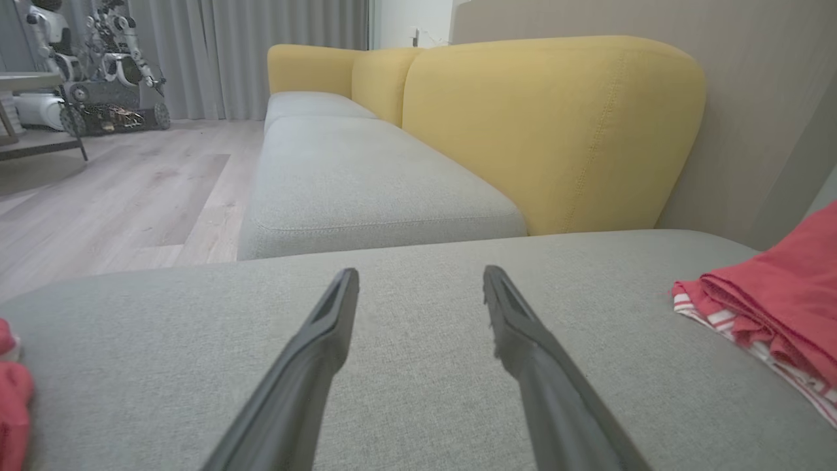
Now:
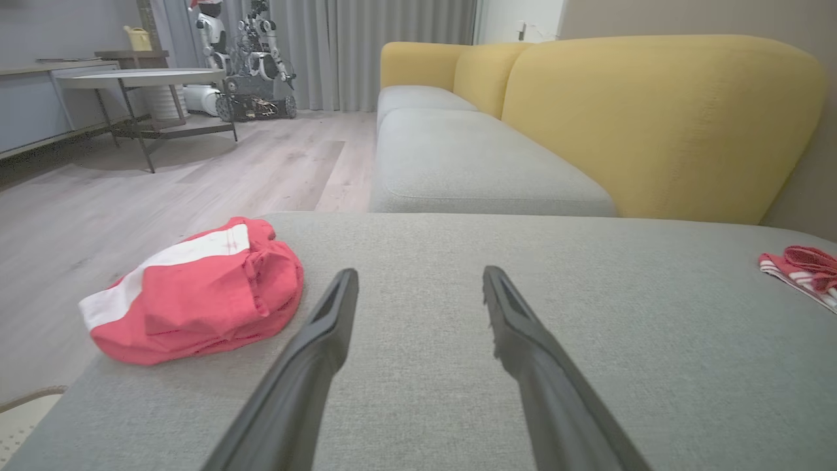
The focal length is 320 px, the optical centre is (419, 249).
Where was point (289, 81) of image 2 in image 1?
[157, 87]
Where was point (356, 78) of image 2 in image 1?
[242, 83]
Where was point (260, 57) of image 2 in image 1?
[117, 60]
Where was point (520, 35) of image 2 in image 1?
[414, 41]
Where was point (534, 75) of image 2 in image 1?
[430, 80]
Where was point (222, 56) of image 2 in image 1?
[67, 58]
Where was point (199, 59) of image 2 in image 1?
[36, 61]
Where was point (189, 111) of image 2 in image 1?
[25, 126]
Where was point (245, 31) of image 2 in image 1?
[95, 29]
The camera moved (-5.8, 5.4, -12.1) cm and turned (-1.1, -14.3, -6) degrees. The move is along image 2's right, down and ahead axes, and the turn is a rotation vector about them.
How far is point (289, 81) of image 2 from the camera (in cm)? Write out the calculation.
Match in image 1: (157, 87)
Lens distortion: too large to triangulate
Depth ≈ 298.7 cm
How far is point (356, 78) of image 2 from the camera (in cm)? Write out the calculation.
Match in image 1: (242, 83)
Lens distortion: small
With the camera's turn undone = (242, 83) rotated by (1.1, 14.3, 6) degrees = (350, 78)
Parallax in x = 350 − 356 = -6 px, too small to triangulate
Depth ≈ 343.4 cm
